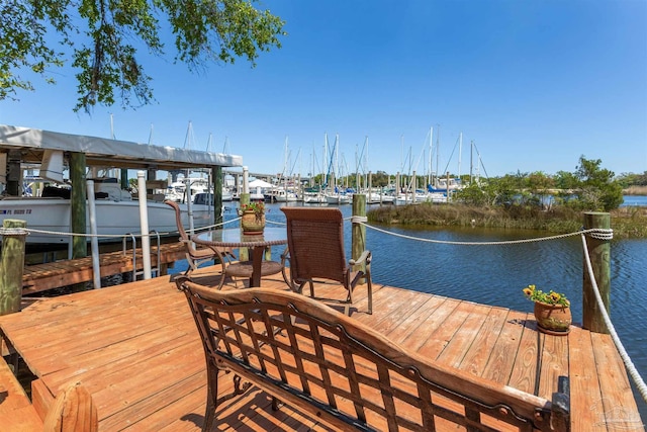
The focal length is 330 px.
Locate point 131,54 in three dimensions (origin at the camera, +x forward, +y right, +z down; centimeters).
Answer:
(652, -380, -321)

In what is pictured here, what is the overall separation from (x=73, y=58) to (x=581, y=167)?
877 inches

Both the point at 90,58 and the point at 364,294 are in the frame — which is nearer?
the point at 364,294

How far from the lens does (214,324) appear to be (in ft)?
7.27

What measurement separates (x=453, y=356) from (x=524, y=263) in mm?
9936

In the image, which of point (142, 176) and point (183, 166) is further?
point (183, 166)

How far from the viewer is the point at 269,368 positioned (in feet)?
4.47

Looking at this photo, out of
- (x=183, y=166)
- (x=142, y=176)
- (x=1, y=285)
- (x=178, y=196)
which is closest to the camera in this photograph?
(x=1, y=285)

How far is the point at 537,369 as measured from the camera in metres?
2.06

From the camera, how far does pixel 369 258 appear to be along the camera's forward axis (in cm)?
296

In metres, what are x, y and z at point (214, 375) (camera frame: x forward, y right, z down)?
(1.46, -0.48, 0.71)

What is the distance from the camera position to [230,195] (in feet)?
135

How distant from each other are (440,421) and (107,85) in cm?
770

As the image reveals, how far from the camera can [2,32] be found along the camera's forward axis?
212 inches

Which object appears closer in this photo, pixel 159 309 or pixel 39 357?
pixel 39 357

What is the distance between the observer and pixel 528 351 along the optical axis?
7.55 ft

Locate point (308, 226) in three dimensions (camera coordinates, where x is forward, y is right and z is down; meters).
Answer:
(2.62, -0.12, 0.08)

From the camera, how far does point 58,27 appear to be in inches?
234

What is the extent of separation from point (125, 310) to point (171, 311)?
0.46 meters

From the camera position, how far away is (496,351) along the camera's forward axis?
2.31m

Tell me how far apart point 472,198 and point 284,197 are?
28855mm

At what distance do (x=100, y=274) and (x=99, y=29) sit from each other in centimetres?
450

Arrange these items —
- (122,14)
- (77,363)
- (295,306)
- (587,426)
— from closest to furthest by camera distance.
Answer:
(295,306)
(587,426)
(77,363)
(122,14)
